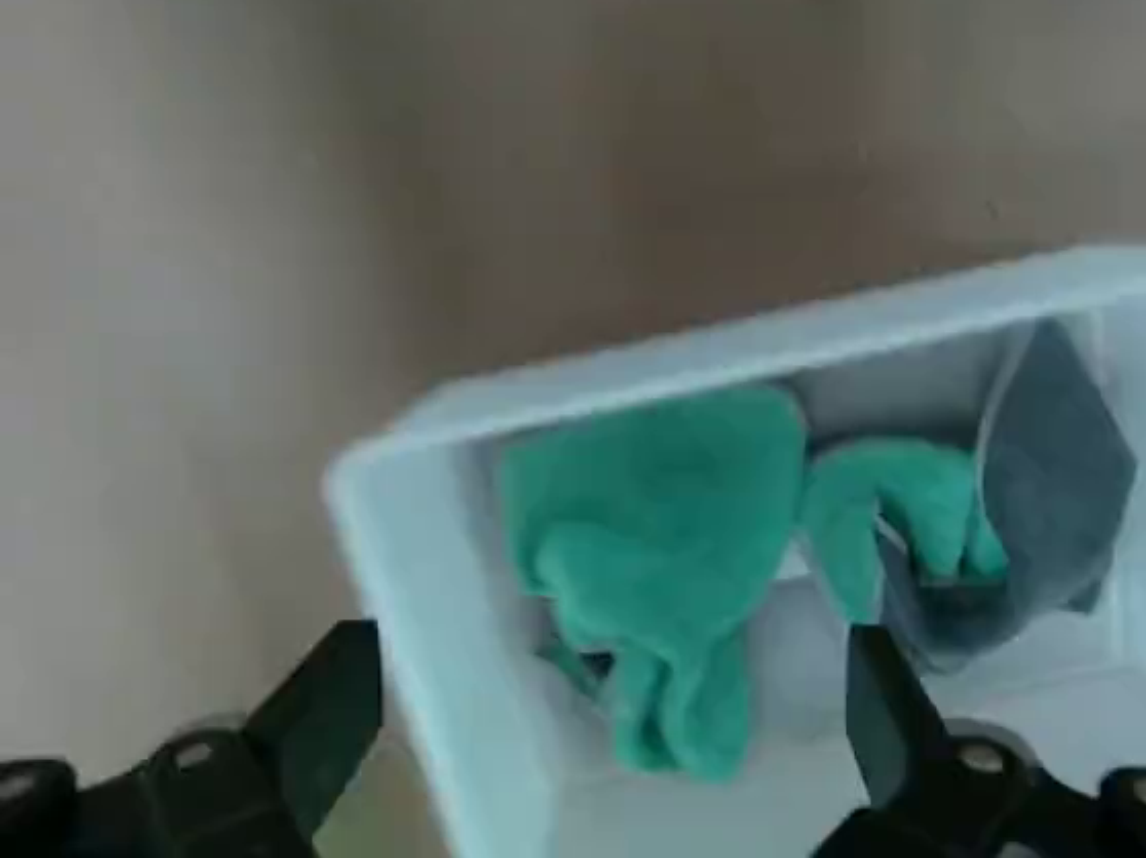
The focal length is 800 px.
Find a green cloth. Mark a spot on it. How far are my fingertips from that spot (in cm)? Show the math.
Where the fingertips would meet: pixel (618, 635), depth ≈ 15.6 cm
Green cloth: pixel (919, 483), depth ≈ 33.7 cm
Forward = object depth - fingertip depth = 33.7 - 15.6 = 18.1 cm
Right of the fingertips ≈ 11.8 cm
Down from the fingertips ≈ -0.5 cm
Total distance = sqrt(forward^2 + right^2 + down^2) = sqrt(18.1^2 + 11.8^2 + (-0.5)^2) = 21.6 cm
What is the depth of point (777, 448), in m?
0.331
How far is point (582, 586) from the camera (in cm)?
32.0
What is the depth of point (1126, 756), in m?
0.368
